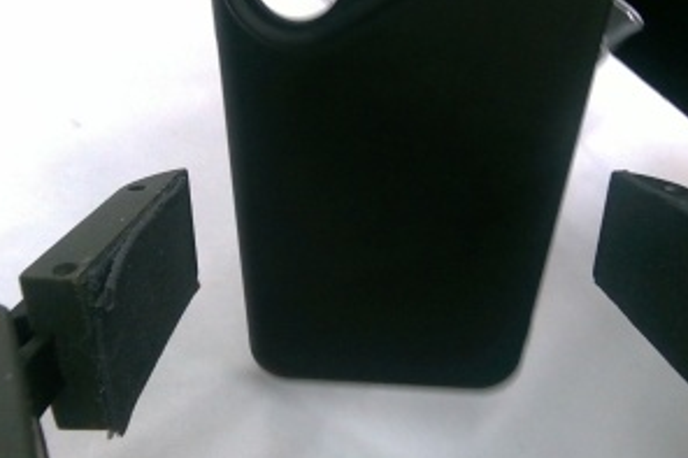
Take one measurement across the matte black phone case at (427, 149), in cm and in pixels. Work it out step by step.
Real size: about 7.4 cm
Edges: (231, 149), (572, 149)
Size in pixels = 572 - 231 = 341 px
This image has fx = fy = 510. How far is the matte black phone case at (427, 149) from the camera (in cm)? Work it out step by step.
Distance from the camera = focal length * real size / size in pixels = 510 * 7.4 / 341 = 11.1 cm
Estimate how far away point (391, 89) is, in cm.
10.2
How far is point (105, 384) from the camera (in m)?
0.067
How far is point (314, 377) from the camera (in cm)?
14.5
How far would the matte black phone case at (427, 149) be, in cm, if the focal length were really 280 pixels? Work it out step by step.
Distance from the camera = focal length * real size / size in pixels = 280 * 7.4 / 341 = 6.1 cm
